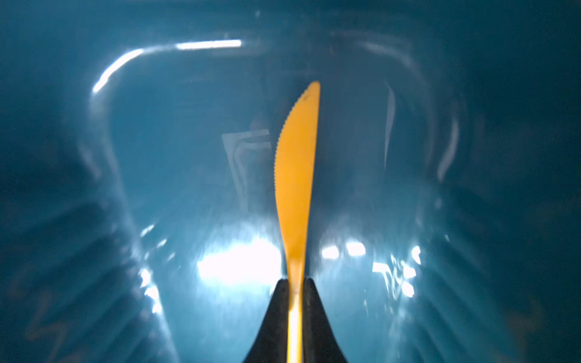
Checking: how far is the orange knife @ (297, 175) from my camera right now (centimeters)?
~7.6 cm

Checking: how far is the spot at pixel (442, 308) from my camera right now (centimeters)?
~8.6 cm

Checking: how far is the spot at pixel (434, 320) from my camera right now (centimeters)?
~9.0 cm

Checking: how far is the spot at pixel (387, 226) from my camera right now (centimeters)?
~9.0 cm

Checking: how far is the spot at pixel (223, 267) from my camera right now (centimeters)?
~9.8 cm

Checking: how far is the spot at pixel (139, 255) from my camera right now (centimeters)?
~9.6 cm

